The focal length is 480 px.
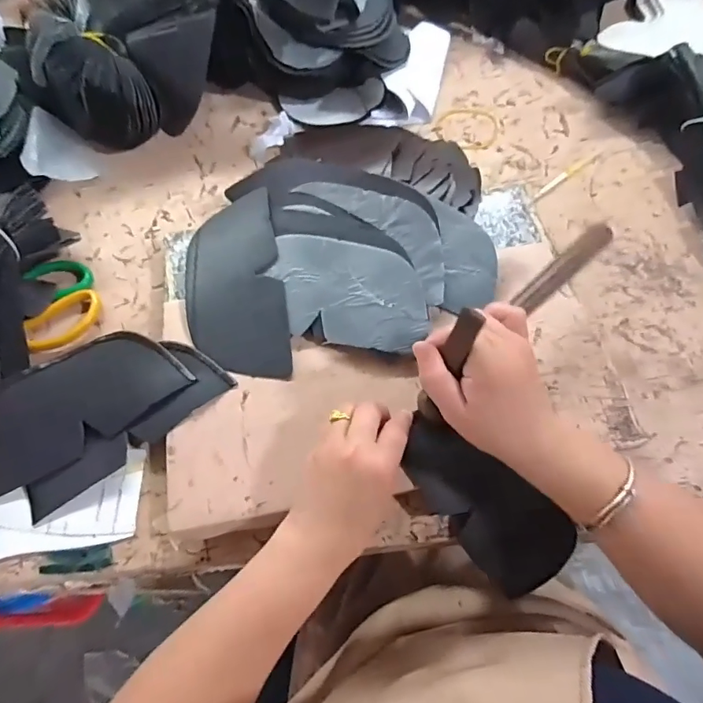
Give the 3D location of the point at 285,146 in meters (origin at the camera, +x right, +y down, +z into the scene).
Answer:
(-0.082, -0.253, 0.577)

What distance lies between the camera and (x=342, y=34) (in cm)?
56.2

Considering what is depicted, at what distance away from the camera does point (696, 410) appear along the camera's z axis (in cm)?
44.3

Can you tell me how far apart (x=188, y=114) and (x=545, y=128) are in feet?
1.45

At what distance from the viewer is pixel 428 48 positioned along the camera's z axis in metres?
0.61

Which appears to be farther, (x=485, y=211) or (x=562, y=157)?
(x=562, y=157)

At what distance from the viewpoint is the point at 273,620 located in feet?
1.05

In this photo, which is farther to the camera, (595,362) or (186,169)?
(186,169)

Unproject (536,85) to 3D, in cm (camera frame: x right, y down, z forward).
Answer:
(24.3, -35.0, 62.5)

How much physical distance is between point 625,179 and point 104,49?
23.71 inches

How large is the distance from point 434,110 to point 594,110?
0.20 metres

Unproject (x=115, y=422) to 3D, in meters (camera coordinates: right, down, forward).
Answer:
(-0.204, 0.061, 0.407)

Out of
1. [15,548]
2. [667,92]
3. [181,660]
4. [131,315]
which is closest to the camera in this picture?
[181,660]

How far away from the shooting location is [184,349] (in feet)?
1.42

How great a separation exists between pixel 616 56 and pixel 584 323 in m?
0.39

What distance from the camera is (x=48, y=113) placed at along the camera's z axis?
1.741ft

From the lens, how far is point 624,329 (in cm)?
47.8

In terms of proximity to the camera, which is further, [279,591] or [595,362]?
[595,362]

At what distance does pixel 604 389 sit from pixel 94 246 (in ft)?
1.75

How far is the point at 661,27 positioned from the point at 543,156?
0.29 m

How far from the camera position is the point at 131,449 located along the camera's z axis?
414mm

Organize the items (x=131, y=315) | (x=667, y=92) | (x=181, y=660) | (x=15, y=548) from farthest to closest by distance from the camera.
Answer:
(x=667, y=92) → (x=131, y=315) → (x=15, y=548) → (x=181, y=660)

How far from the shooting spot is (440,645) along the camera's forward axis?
37.6cm
